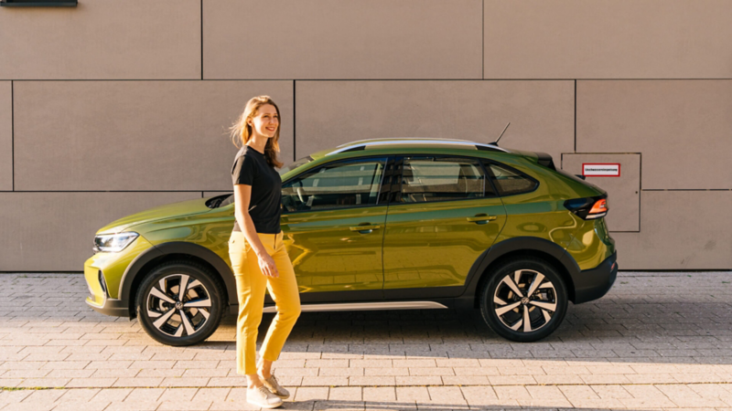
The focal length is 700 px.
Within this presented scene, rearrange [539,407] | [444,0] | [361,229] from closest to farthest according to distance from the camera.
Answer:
1. [539,407]
2. [361,229]
3. [444,0]

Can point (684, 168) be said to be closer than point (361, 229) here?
No

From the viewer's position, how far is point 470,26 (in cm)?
879

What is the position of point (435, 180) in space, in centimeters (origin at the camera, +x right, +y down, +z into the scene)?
(57, -21, 570)

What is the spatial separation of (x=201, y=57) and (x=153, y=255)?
4.00m

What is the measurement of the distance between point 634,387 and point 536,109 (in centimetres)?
489

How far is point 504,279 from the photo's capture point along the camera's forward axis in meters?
5.64

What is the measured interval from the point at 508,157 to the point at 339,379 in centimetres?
234

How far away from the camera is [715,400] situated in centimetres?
433

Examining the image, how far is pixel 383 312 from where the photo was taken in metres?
6.89

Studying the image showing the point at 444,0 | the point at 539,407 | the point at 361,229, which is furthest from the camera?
the point at 444,0

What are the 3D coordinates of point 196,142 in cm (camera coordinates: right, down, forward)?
(-215, -79, 882)

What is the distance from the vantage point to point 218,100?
8797 mm

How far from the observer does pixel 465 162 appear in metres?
5.76

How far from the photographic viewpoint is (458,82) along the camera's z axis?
347 inches

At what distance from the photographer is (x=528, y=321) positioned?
5676 mm

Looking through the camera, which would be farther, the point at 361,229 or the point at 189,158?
the point at 189,158

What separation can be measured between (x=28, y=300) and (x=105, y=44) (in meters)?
3.37

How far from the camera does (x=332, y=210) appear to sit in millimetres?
5539

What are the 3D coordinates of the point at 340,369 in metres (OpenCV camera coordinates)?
(-0.18, 1.19, 5.04)

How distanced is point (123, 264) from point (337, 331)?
1.88 m

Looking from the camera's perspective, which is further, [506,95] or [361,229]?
[506,95]

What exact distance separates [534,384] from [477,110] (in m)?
4.80
